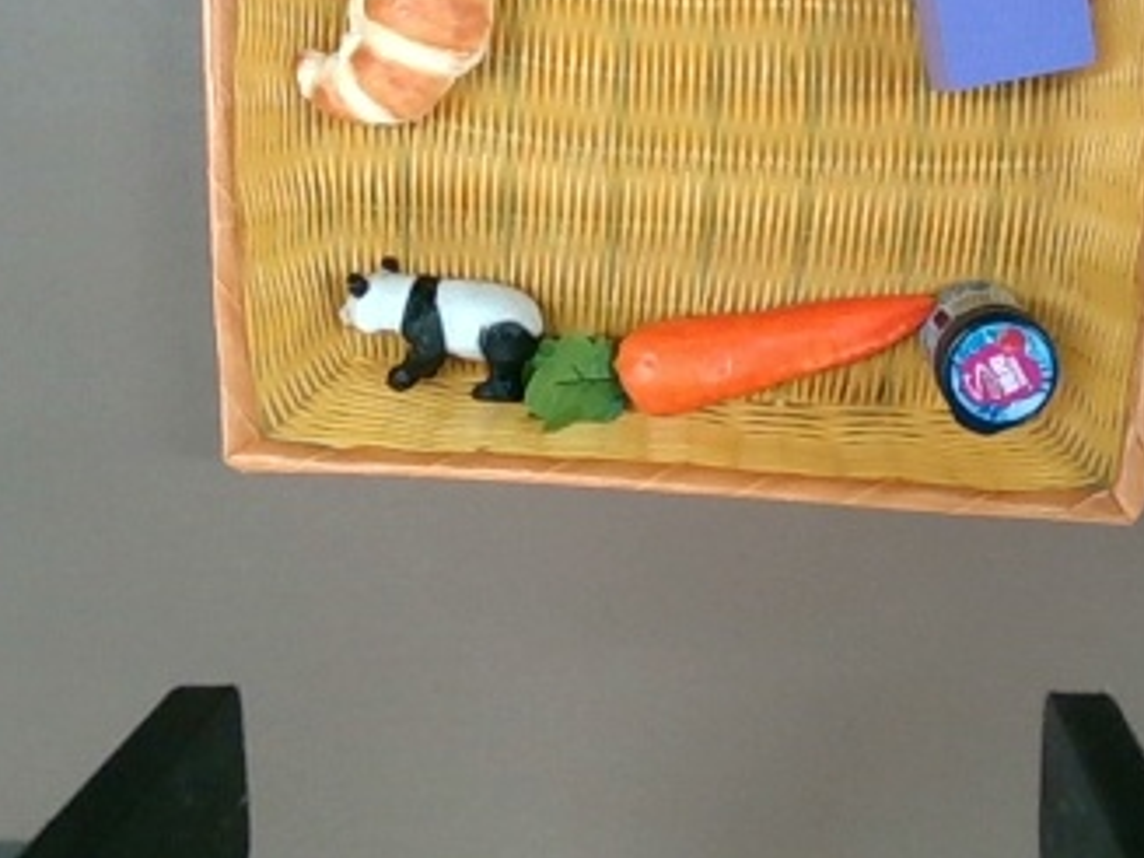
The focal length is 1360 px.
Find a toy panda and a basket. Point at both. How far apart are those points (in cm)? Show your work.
Toy panda: at (488, 323), depth: about 59.8 cm
Basket: at (697, 124), depth: about 61.3 cm
Offset across the image: about 12.8 cm
Depth offset = 61.3 - 59.8 = 1.5 cm
Distance = sqrt(offset across the image^2 + depth offset^2) = sqrt(12.8^2 + 1.5^2) = 12.9 cm
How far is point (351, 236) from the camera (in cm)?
62.1
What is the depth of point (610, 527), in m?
0.639
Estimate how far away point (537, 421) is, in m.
0.603
